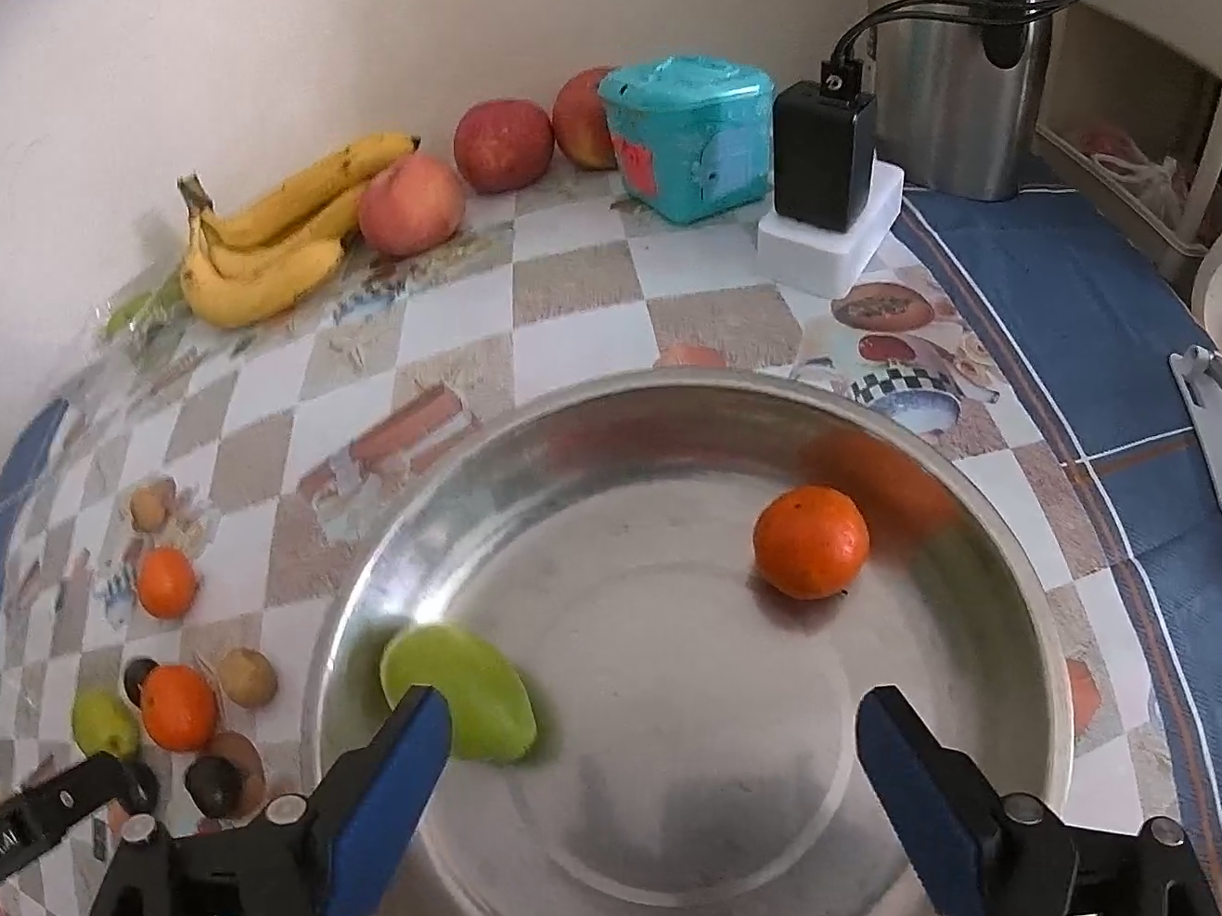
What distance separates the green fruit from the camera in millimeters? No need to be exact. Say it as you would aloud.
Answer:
One hundred fifty-three millimetres
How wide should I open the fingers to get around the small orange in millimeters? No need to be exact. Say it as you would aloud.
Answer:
Thirty-seven millimetres
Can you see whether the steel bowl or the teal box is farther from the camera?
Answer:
The teal box
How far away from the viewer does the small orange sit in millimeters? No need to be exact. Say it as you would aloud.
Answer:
One hundred sixty-three millimetres
